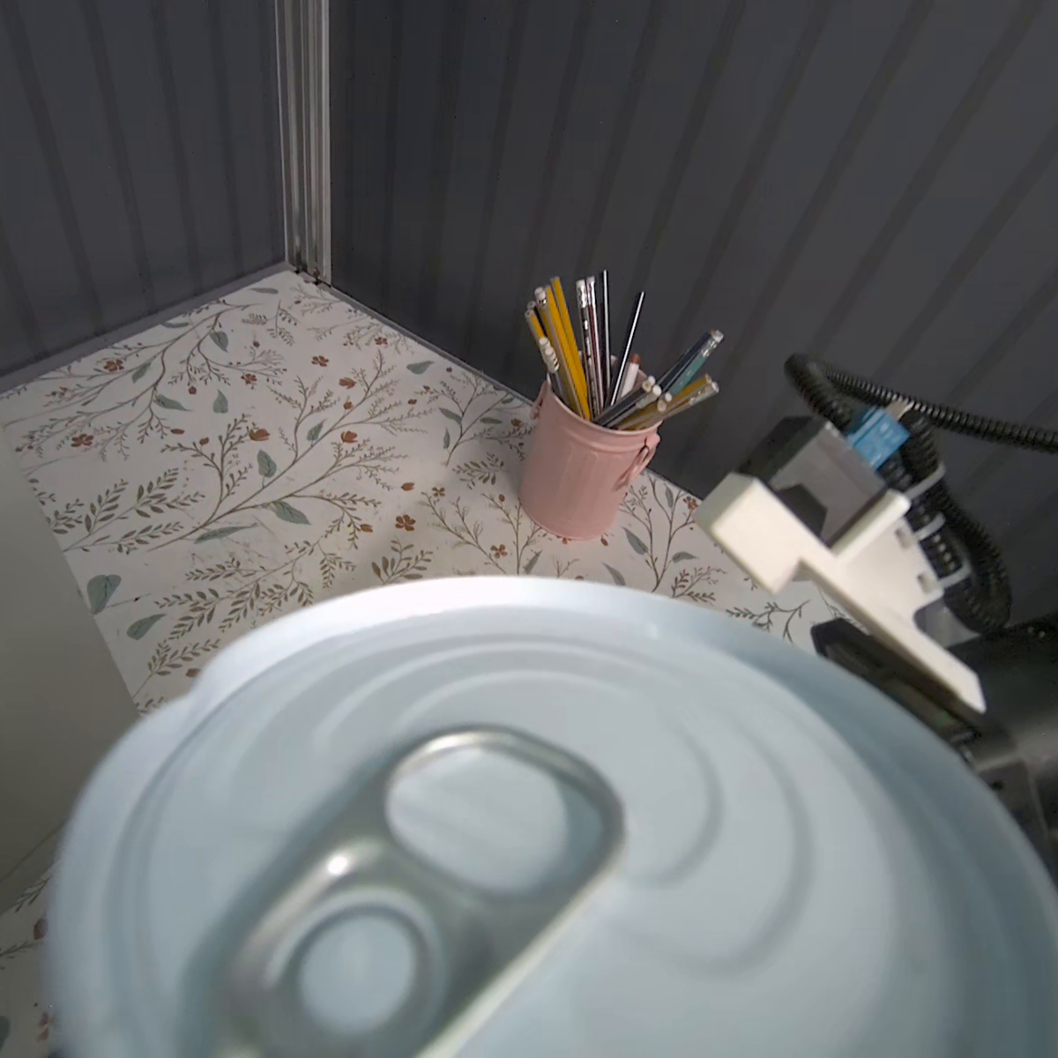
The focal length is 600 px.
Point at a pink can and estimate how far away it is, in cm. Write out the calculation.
Pixel: (586, 460)
Edges: (529, 450), (627, 488)
Size in pixels = √((627 - 529)² + (488 - 450)²) = 105 px
Physical size ≈ 8.4 cm
Distance = focal length · physical size / size in pixels = 600 · 8.4 / 105 = 48.0 cm
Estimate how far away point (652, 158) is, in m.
0.50
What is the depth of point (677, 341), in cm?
57.9
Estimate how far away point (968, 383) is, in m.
0.48
